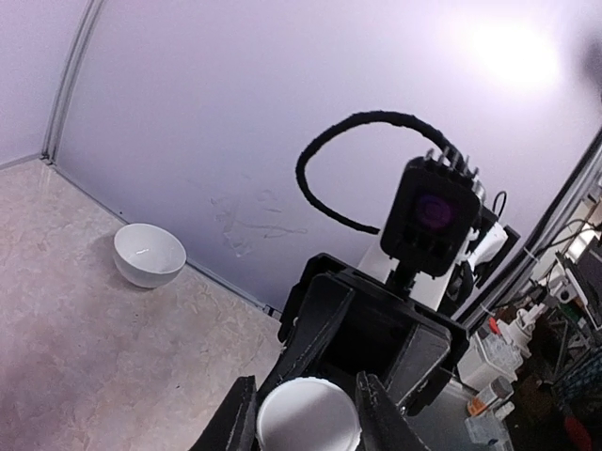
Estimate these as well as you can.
**Question:** Looking at this photo, is the surface at (420, 392) or the surface at (296, 140) farther from where the picture was taken?
(A) the surface at (296, 140) (B) the surface at (420, 392)
**Answer:** (A) the surface at (296, 140)

**Question:** Work out how far the surface at (268, 216) is from the camera's viewpoint.
(A) 24.5 in (B) 46.7 in
**Answer:** (A) 24.5 in

**Question:** 100 in — is the surface at (507, 318) closer than that to the camera?
(A) No (B) Yes
**Answer:** (B) Yes

**Question:** Please compute the straight-line distance between the surface at (296, 140) and the surface at (83, 111).
(A) 19.3 in (B) 4.1 in (C) 8.9 in
**Answer:** (A) 19.3 in

**Question:** What's nearer the camera in this picture, the surface at (83, 111) or the surface at (508, 30)?
(A) the surface at (83, 111) (B) the surface at (508, 30)
**Answer:** (B) the surface at (508, 30)

**Question:** please estimate depth for the surface at (377, 151)
(A) 34.5 in (B) 21.7 in
**Answer:** (B) 21.7 in

